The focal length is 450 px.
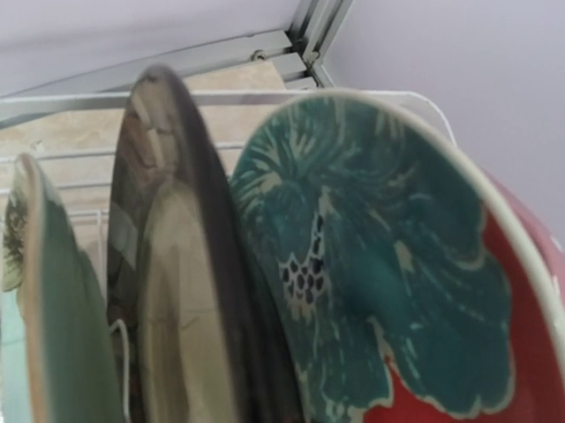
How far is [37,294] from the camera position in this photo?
0.277 feet

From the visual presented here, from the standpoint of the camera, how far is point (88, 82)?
1.089 feet

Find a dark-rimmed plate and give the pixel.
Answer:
(190, 256)

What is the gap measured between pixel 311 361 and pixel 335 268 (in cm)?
4.8

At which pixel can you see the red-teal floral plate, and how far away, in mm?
(371,265), 152 mm

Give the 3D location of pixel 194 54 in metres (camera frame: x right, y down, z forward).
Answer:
(-0.072, -0.136, 0.373)

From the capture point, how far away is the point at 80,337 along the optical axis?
96 millimetres

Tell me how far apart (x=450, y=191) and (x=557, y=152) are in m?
0.204

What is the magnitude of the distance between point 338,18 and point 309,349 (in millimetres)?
312

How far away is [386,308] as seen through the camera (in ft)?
0.480

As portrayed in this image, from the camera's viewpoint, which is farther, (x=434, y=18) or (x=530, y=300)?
(x=434, y=18)

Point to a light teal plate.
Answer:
(54,318)

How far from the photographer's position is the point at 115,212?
0.205 meters

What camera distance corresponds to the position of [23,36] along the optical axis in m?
0.277

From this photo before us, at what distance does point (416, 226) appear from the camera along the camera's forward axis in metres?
0.125

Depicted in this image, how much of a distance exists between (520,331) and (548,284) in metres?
0.015

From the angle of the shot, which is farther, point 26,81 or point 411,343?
point 26,81

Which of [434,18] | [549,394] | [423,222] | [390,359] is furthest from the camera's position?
[434,18]

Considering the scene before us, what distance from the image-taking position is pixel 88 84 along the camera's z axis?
1.088ft

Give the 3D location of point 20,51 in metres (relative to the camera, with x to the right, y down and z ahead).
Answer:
(-0.185, -0.115, 0.287)
